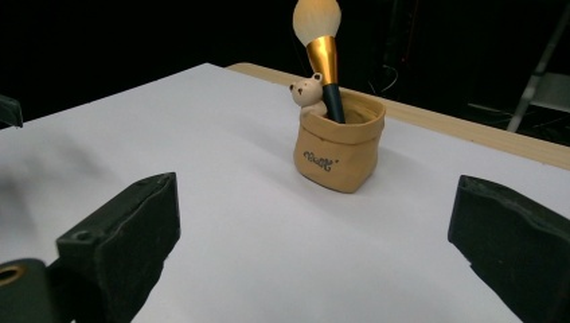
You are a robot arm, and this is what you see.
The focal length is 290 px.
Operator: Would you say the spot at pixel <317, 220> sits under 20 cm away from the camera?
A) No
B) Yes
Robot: A) No
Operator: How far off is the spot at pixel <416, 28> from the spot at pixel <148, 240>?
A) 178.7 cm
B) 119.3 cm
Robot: A) 178.7 cm
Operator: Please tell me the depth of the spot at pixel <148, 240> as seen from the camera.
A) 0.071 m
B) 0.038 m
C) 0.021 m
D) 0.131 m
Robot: A) 0.071 m
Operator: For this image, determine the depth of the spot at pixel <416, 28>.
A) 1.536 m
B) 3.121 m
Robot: A) 1.536 m
